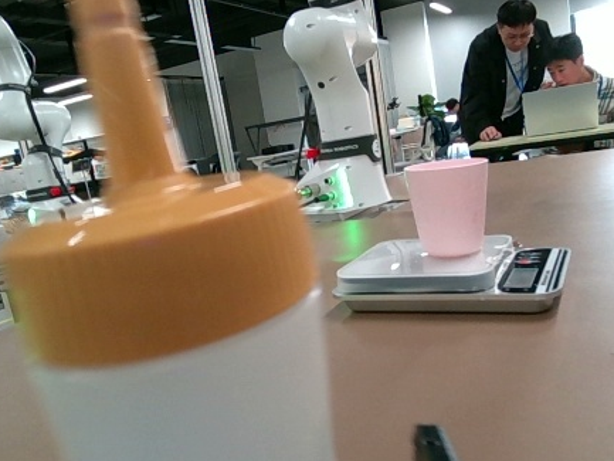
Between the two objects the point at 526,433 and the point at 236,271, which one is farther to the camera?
the point at 526,433

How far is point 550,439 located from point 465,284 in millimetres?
189

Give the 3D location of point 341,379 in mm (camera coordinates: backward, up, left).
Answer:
(-377, -103, -24)

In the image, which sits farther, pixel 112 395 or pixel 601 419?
pixel 601 419

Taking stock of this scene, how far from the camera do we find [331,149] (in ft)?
3.55

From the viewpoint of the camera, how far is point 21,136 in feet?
5.07

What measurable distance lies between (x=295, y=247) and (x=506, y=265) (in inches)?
17.73

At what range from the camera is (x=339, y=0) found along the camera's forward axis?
3.748ft

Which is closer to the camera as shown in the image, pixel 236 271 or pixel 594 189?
pixel 236 271

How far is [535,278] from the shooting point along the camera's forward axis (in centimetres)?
45.5

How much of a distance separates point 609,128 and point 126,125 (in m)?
2.69

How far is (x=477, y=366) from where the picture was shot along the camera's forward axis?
36.2 centimetres

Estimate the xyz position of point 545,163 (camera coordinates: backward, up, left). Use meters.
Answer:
(-1.411, 0.174, -0.621)

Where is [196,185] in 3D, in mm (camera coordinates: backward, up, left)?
(-89, 7, 18)

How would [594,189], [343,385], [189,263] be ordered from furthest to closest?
[594,189] → [343,385] → [189,263]

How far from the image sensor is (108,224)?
3.05 inches

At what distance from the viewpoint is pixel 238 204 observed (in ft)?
0.27

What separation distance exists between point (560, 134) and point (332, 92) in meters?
1.81

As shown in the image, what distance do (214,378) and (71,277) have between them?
2.4 cm

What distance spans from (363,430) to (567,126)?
8.331ft

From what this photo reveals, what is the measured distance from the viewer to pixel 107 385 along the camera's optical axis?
7.8cm

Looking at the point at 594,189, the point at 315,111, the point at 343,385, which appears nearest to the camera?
the point at 343,385

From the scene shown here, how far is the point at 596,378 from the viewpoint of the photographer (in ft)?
1.05
